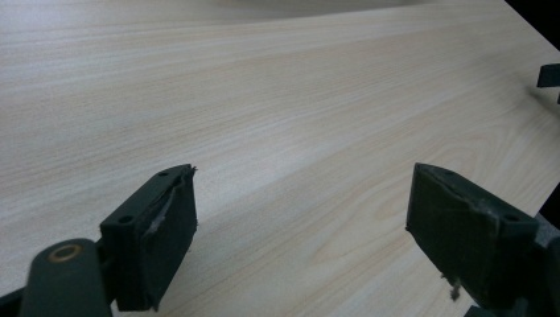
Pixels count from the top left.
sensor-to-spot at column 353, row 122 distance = 19.7 cm
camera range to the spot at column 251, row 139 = 15.9 cm
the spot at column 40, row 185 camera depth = 11.1 cm
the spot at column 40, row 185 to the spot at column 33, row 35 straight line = 8.1 cm
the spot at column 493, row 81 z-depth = 32.1 cm
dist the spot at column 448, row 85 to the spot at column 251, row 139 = 22.2 cm
